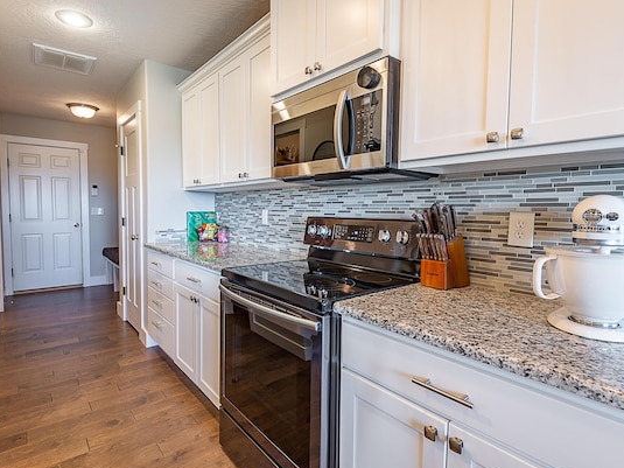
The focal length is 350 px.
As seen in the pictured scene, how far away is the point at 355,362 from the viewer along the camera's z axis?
107 cm

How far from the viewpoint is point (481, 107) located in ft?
3.50

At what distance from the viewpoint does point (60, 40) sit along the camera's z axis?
8.07ft

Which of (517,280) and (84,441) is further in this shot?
(84,441)

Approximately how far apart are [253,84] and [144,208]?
5.01 feet

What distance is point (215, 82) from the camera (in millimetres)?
2431

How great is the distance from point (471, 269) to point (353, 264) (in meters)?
0.51

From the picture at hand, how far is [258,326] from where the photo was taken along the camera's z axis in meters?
1.40

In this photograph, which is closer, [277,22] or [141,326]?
[277,22]

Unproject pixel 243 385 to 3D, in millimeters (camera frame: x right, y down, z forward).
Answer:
(-304, 663, 1531)

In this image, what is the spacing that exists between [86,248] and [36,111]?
191 centimetres

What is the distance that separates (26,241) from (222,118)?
13.2 feet

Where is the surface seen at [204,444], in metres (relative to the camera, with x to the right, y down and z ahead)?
(-0.54, 1.04, 1.73)

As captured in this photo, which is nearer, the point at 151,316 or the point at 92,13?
the point at 92,13

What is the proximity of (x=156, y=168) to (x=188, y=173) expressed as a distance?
0.87ft

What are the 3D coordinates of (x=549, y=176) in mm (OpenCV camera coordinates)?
(792, -192, 1207)

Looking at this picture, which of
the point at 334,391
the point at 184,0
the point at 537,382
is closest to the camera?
the point at 537,382

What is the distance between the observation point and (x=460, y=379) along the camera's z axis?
0.83 m

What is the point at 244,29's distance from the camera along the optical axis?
2.41 metres

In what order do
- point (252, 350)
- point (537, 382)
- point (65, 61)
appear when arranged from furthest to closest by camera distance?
point (65, 61) → point (252, 350) → point (537, 382)

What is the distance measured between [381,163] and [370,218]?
504 mm

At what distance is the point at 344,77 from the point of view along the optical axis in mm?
1395

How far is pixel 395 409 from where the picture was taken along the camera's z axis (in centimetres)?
96
